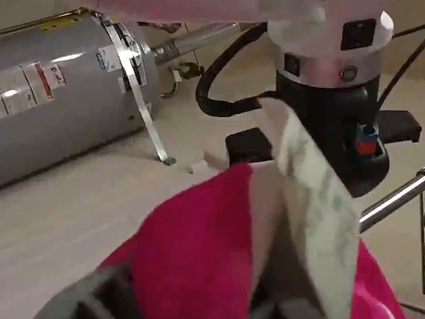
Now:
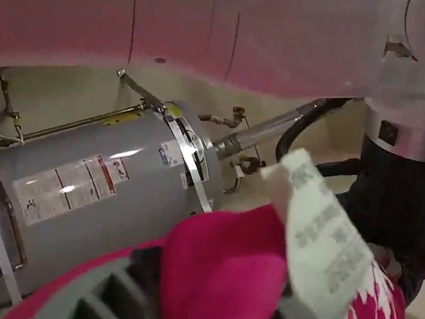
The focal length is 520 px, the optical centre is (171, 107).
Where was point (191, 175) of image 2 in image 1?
[129, 79]
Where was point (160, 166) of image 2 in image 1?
[98, 71]
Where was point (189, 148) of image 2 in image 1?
[126, 53]
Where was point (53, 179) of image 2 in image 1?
out of view
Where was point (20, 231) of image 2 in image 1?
out of view
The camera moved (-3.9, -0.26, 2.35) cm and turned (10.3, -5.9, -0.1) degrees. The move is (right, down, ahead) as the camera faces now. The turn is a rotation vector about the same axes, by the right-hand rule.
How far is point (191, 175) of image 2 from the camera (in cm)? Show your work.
Match in image 1: (129, 79)
Lens distortion: small
With the camera's turn undone = (129, 79) rotated by (-10.3, 5.9, 0.1) degrees = (183, 173)
Shift in x = 183 - 191 = -8 px, too small to triangulate
Depth ≈ 228.7 cm
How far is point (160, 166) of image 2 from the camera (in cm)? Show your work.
Match in image 1: (98, 71)
Lens distortion: small
With the camera's turn undone = (98, 71) rotated by (-10.3, 5.9, 0.1) degrees = (152, 165)
Shift in x = 152 - 160 = -8 px, too small to triangulate
Depth ≈ 225.6 cm
